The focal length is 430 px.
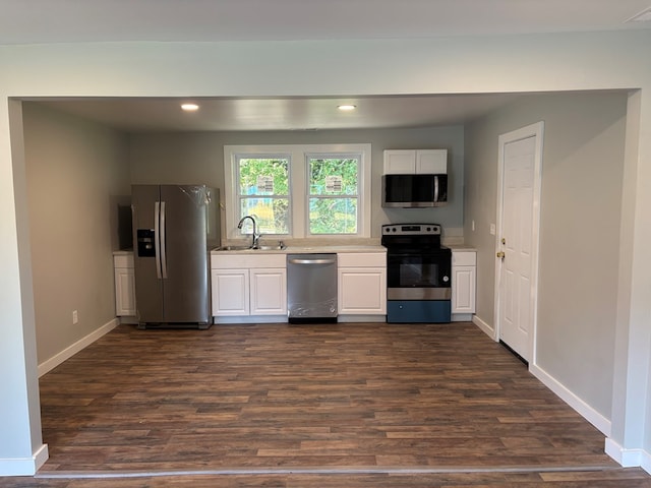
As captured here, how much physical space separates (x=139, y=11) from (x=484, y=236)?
3.82m

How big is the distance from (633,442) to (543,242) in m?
1.45

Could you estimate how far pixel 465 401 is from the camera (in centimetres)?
300

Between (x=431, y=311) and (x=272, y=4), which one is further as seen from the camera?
(x=431, y=311)

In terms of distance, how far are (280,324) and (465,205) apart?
8.70 ft

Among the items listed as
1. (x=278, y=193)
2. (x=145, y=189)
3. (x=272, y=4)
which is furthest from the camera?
(x=278, y=193)

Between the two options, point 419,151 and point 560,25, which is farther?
point 419,151

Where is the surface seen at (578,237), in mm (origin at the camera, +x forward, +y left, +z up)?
(2818, -1663, 43)

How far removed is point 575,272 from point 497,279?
1.33 metres

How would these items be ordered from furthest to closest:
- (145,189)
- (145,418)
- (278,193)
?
(278,193), (145,189), (145,418)

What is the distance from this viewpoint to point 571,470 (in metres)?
2.26

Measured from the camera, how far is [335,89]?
7.18 feet

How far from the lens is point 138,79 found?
2168 mm

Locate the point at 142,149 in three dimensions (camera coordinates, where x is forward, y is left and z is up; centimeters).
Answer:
(530, 226, 116)

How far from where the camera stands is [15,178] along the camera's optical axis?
2.18 m

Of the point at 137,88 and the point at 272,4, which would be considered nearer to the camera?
the point at 272,4

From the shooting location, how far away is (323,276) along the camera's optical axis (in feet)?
16.0

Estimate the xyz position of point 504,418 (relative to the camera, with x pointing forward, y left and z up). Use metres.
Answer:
(2.76, -1.15, -1.13)

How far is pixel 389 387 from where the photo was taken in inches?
127

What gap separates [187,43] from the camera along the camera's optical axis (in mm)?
2158

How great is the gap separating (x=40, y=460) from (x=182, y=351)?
1785 millimetres

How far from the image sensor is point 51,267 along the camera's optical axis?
3691 mm

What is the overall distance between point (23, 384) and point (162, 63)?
1.83 m
